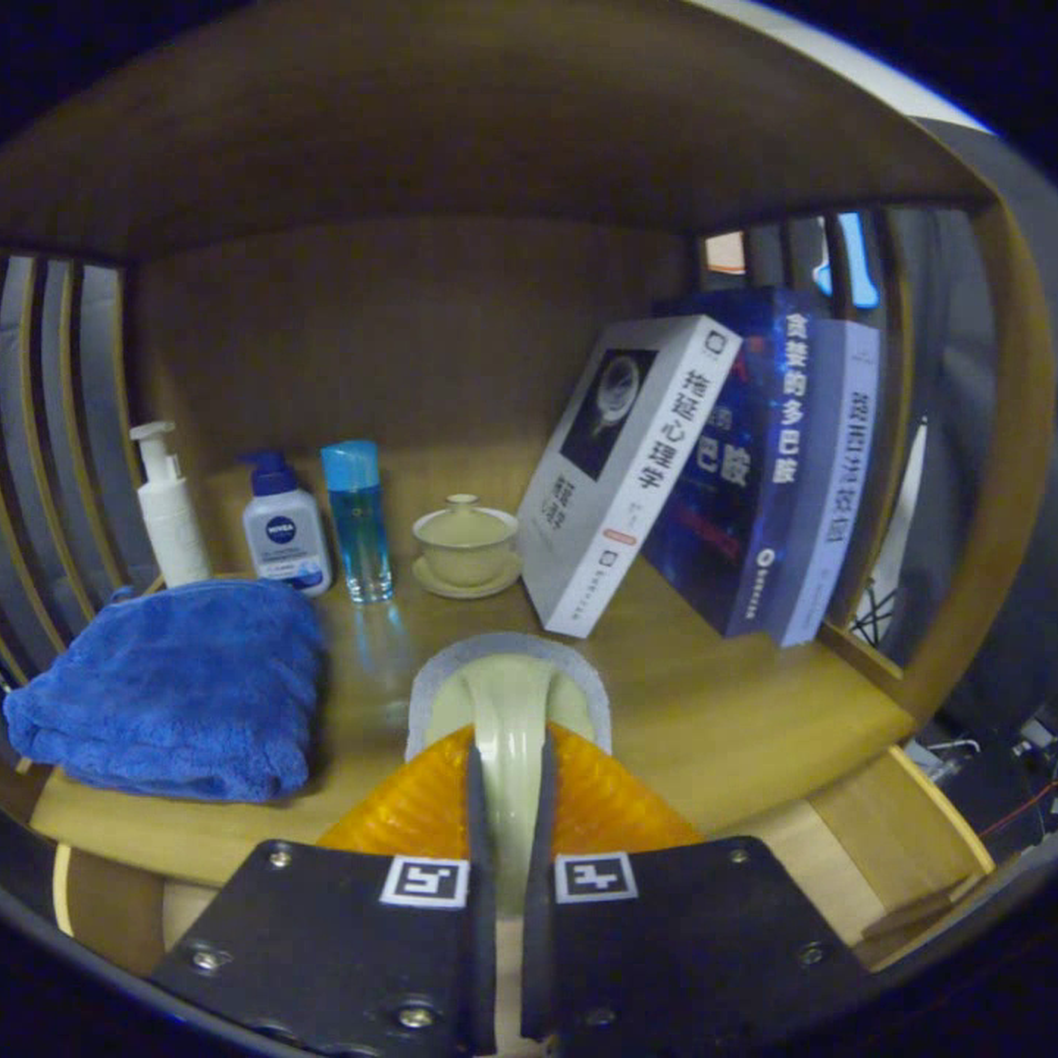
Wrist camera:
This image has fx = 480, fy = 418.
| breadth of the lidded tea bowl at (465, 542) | 7.2 cm |
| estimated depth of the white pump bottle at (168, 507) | 30.1 cm |
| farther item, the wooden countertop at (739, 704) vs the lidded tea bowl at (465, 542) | the lidded tea bowl |
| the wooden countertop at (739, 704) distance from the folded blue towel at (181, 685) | 30.4 cm |
